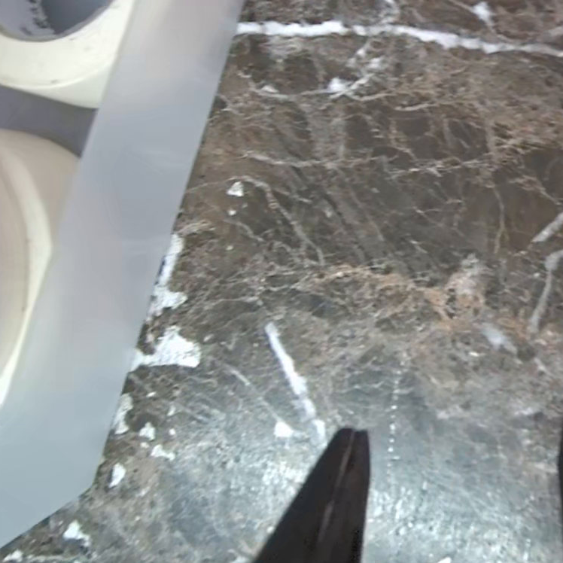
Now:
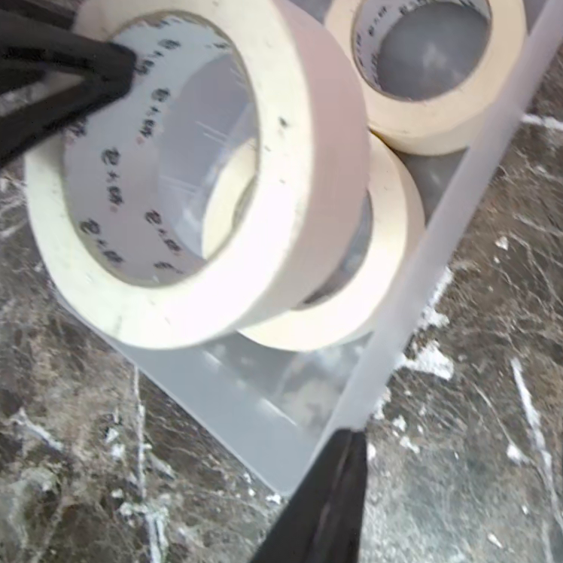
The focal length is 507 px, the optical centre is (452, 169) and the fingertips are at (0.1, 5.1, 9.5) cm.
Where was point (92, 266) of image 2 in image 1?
out of view
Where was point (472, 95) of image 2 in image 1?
[124, 9]
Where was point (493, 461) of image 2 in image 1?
[261, 446]
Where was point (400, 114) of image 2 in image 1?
[46, 60]
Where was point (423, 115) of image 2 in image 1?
[74, 53]
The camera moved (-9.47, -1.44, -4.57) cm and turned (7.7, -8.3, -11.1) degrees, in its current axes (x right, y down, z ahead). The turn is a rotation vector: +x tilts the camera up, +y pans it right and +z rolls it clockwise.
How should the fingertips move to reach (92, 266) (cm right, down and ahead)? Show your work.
Match in image 1: out of view, so can't triangulate
Estimated depth ~ 16.0 cm
Right of the camera ~ -11.4 cm
Down from the camera ~ 2.9 cm
From the fingertips = (right, down, depth) - fingertips = (-11.4, 2.9, 16.0) - (0.1, 5.1, 9.5) = (-11.5, -2.2, 6.5) cm
Between the fingers? no
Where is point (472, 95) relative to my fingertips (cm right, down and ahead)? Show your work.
Match in image 1: (124, 9)
Lens distortion: small
With the camera's turn undone = (124, 9) rotated by (-7.7, 8.3, 11.1) degrees = (255, 43)
Disparity in x = 255 - 472 = -217 px
Pixels from centre = 255 - 452 = -197 px
Depth = (focal length * move right - pixels from centre * move ahead) / disparity = (507 * (-9.47) - (-197) * (-4.57)) / (-217) = (-4801.29 - 900.29) / (-217) = -5701.58 / (-217) = 26.3 cm
Right of the camera ~ 1.0 cm
Down from the camera ~ -3.6 cm
From the fingertips = (right, down, depth) - fingertips = (1.0, -3.6, 26.3) - (0.1, 5.1, 9.5) = (0.9, -8.7, 16.8) cm
Between the fingers? no
